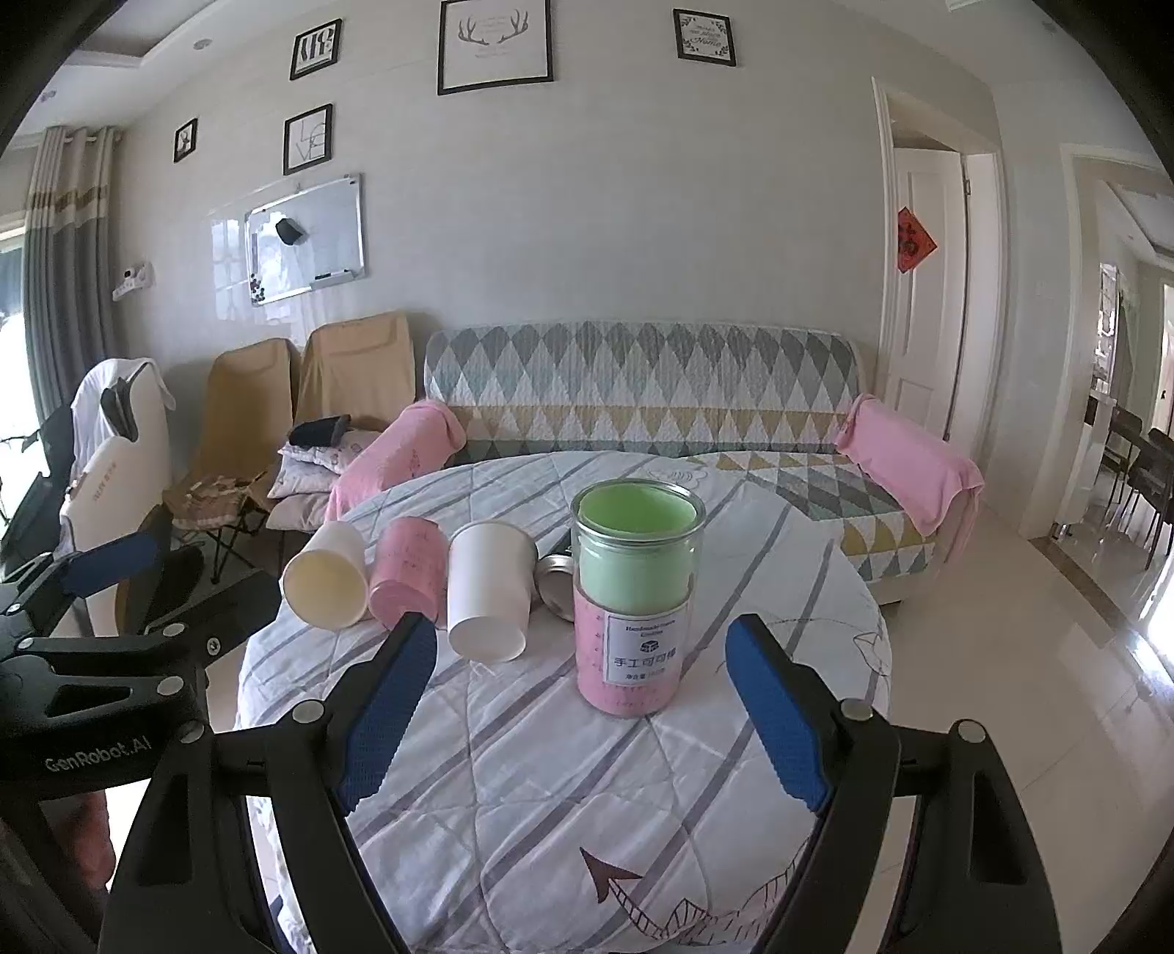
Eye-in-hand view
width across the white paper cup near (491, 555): 5.8 centimeters
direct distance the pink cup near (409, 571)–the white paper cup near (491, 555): 6.3 centimeters
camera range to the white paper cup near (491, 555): 31.0 centimeters
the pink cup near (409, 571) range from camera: 31.1 centimeters
